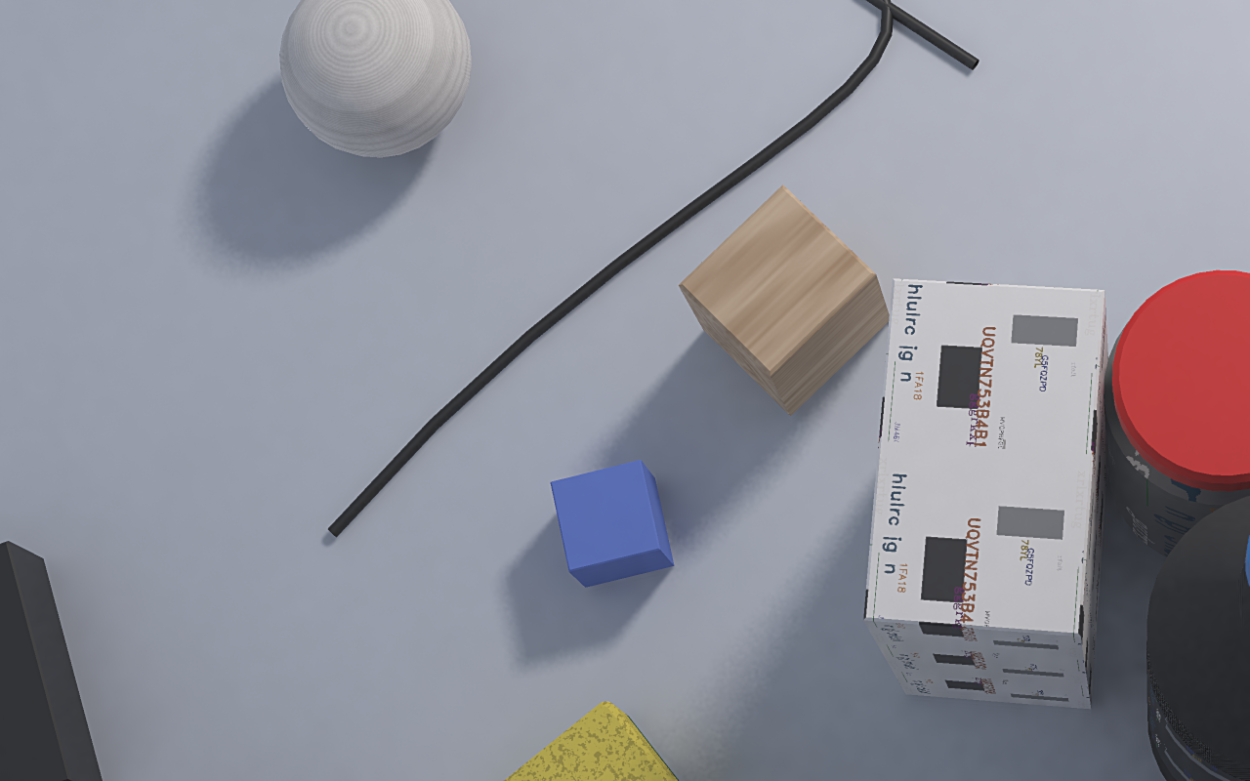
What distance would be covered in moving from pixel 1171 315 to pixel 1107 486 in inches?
5.36

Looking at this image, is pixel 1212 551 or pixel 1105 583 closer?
pixel 1212 551

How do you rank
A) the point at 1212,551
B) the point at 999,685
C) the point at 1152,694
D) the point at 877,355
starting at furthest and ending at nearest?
the point at 877,355
the point at 999,685
the point at 1152,694
the point at 1212,551

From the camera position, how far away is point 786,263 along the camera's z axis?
97.8 cm

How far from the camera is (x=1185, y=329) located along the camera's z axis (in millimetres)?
877

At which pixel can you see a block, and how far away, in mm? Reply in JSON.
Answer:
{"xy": [786, 300], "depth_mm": 975}

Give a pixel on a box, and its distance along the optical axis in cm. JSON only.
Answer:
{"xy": [990, 492], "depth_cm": 85.1}

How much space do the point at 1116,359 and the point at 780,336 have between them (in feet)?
0.43

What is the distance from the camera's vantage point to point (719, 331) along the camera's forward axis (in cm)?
99.3

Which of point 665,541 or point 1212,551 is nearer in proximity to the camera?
point 1212,551

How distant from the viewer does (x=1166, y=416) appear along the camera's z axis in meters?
0.87

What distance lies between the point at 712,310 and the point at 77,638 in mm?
258

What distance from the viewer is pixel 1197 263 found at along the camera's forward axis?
1.02 m

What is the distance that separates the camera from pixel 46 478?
1.07 m

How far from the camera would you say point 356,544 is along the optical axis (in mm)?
1042

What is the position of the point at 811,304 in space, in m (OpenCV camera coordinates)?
(0.060, -0.028, 0.973)

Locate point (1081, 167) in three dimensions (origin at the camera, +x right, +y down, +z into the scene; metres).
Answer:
(0.157, -0.077, 1.030)

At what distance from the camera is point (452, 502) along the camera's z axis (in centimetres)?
104.0

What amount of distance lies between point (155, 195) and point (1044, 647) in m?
0.39
